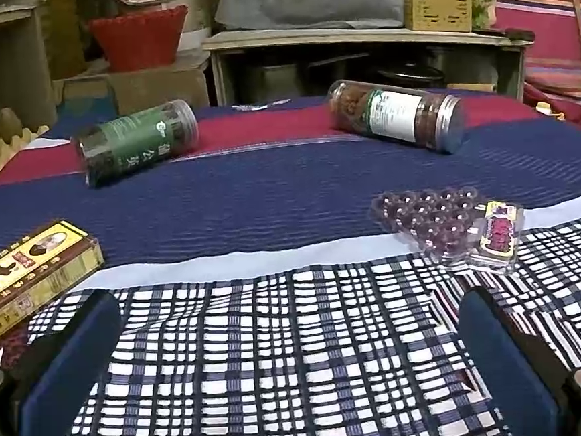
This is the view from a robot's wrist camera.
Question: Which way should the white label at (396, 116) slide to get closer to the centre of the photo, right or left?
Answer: Left.

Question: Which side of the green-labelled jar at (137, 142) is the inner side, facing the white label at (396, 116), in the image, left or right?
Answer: Right.

